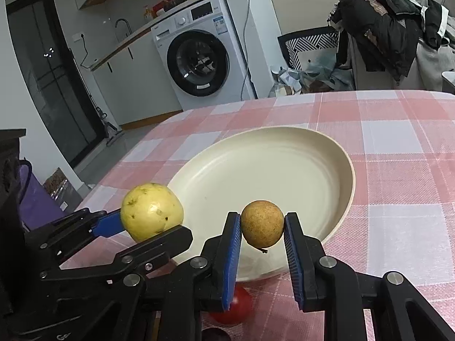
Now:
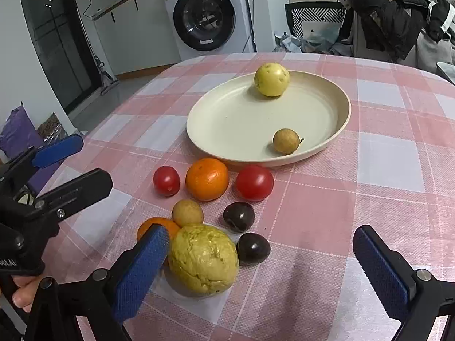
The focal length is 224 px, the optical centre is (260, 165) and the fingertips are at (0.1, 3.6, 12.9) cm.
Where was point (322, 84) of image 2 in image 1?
[318, 142]
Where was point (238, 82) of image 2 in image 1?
[219, 148]
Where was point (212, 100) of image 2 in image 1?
[189, 175]
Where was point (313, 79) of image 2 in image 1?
[308, 135]
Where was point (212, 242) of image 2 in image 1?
out of view
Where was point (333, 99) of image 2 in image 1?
[333, 162]
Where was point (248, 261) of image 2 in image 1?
out of view
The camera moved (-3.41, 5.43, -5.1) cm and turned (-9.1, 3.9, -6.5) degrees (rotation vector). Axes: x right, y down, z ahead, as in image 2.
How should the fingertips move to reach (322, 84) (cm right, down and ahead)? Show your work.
Same point in image 1: (318, 142)
Lens distortion: too large to triangulate
Estimated depth: about 28.4 cm
Right of the camera: about 8.4 cm
Down from the camera: about -11.1 cm
Offset = (right, down, depth) - fingertips = (8.4, -11.1, 28.4) - (0.1, 3.6, 12.9) = (8.3, -14.7, 15.5) cm
Between the fingers? no
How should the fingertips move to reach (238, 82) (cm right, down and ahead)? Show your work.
Same point in image 1: (219, 148)
Lens distortion: small
With the camera's turn undone = (219, 148) rotated by (9.1, -3.9, 6.5) degrees = (206, 105)
Disparity in x = 206 - 238 = -32 px
Pixels from centre = 206 - 260 = -54 px
Depth = (focal length * move right - pixels from centre * move ahead) / disparity = (224 * (-3.41) - (-54) * (-5.1)) / (-32) = (-763.84 - 275.4) / (-32) = -1039.24 / (-32) = 32.5 cm
Right of the camera: about -3.4 cm
Down from the camera: about -12.8 cm
Offset = (right, down, depth) - fingertips = (-3.4, -12.8, 32.5) - (0.1, 3.6, 12.9) = (-3.5, -16.4, 19.6) cm
Between the fingers? no
